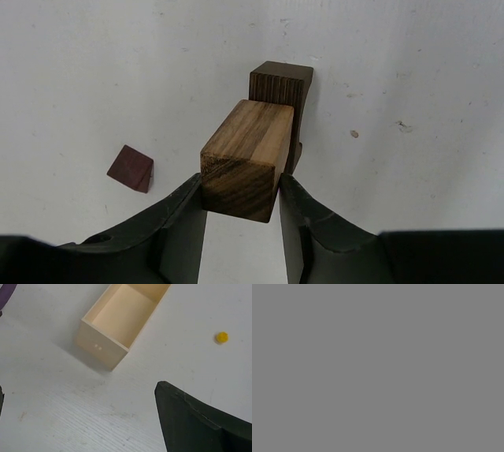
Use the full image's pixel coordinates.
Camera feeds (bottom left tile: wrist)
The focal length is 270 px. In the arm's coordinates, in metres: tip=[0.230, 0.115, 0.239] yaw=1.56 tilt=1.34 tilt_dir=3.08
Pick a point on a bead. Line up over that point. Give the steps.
Bead: at (221, 337)
Going straight down, the gripper lands at: (49, 443)
Error right in the image ≈ 0.283 m
Error up in the image ≈ 0.179 m
Image right, in the arm's axes = (cos(yaw), sin(yaw)) = (cos(1.56), sin(1.56)) = (0.011, 1.000)
Image up, in the arm's axes = (-sin(yaw), cos(yaw)) = (-1.000, 0.011)
Move = error right × image right + error up × image up = 0.283 × (0.011, 1.000) + 0.179 × (-1.000, 0.011) = (-0.176, 0.285) m
Goal = tip + move = (0.230, 0.115) + (-0.176, 0.285) = (0.054, 0.400) m
Length of the move = √((-0.176)² + 0.285²) = 0.335 m
Lined up already (within 0.02 m)? 0.335 ≥ 0.02, so no
